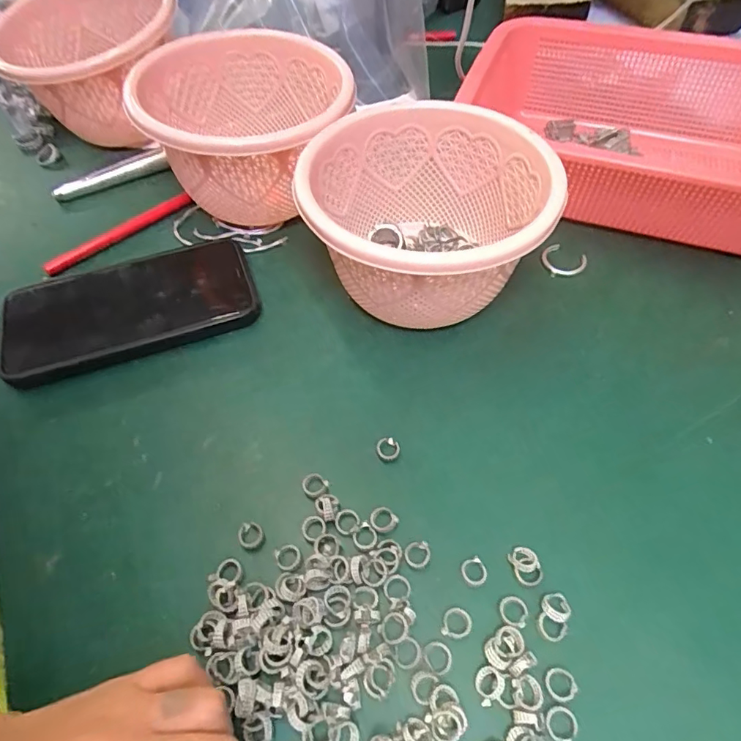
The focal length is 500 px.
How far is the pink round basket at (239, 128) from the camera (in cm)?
36.9
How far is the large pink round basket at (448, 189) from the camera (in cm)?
31.7
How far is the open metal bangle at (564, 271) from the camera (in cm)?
36.1
